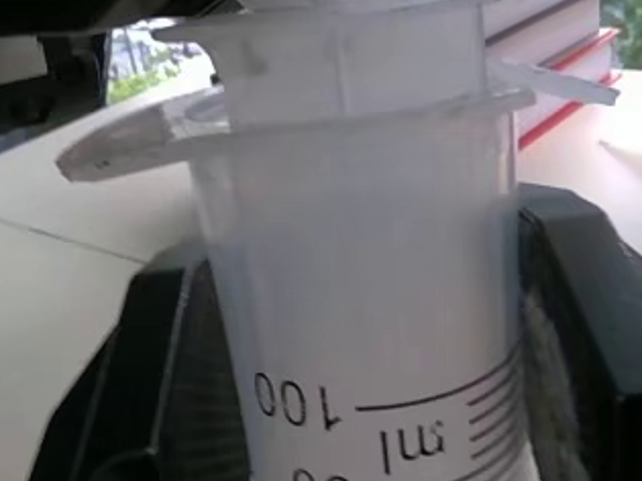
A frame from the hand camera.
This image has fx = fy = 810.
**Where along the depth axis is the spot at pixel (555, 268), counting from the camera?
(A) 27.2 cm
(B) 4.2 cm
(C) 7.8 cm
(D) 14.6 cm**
(C) 7.8 cm

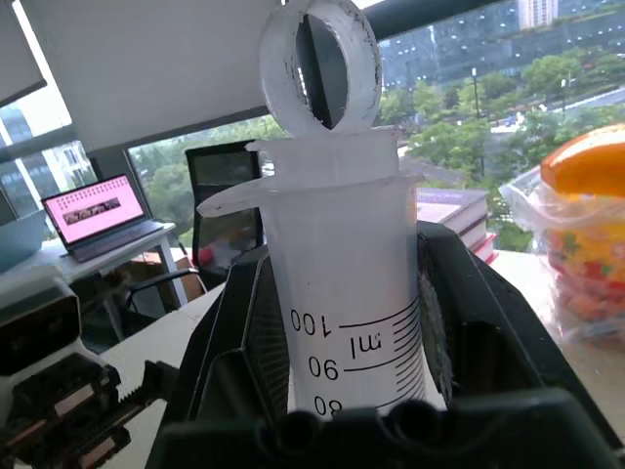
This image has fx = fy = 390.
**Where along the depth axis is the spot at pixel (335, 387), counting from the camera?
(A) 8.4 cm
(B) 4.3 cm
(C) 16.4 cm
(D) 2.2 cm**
(A) 8.4 cm

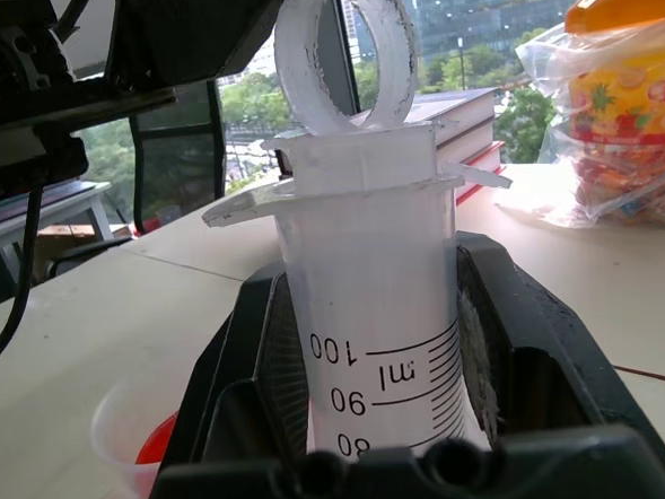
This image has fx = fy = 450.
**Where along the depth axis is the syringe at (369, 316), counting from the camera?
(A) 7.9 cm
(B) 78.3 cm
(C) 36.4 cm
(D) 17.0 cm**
(A) 7.9 cm

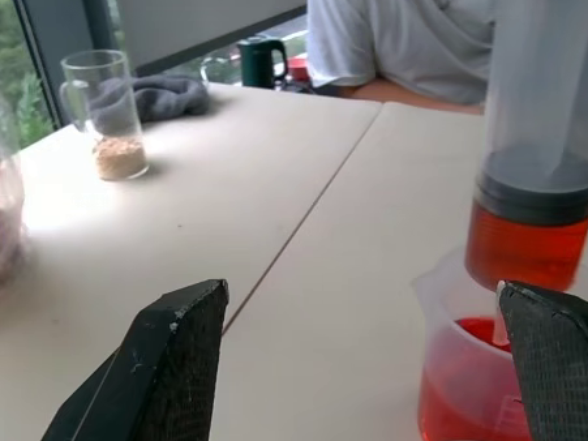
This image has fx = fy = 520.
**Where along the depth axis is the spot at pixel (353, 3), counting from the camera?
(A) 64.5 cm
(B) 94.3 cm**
(B) 94.3 cm

